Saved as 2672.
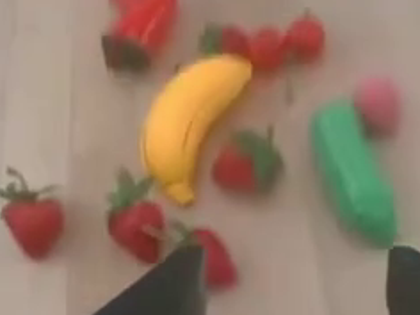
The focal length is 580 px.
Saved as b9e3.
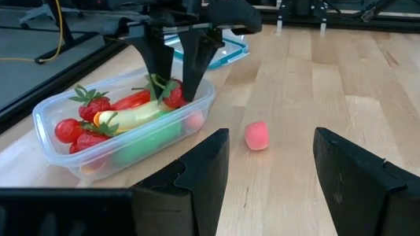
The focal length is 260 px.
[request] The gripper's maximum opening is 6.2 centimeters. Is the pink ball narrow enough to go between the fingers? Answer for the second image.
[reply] yes
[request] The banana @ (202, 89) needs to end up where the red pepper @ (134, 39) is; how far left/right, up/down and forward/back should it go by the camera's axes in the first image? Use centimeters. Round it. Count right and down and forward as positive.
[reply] -5, -4, +3
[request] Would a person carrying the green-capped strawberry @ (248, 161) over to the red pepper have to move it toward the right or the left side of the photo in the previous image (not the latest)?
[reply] left
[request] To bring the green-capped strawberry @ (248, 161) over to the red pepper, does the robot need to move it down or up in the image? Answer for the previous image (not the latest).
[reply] up
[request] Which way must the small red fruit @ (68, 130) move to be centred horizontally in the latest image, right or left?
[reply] right
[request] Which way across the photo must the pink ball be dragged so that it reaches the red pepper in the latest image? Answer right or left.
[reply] left
